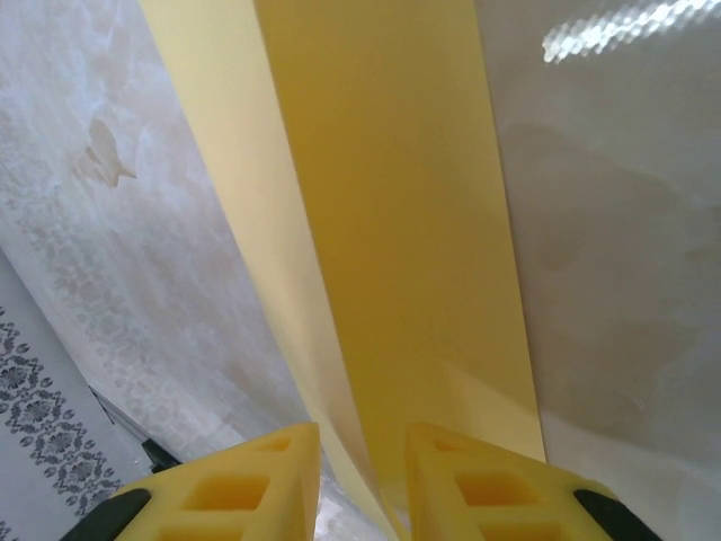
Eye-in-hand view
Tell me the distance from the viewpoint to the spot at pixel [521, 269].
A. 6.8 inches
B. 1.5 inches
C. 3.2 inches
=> C
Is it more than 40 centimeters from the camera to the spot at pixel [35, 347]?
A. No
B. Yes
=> B
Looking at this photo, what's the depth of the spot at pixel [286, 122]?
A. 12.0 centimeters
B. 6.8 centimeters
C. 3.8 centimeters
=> B
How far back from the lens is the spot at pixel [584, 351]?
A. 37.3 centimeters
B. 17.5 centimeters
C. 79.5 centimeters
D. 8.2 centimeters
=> D
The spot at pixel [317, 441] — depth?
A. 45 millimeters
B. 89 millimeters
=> B
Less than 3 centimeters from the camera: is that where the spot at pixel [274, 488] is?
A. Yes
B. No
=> B
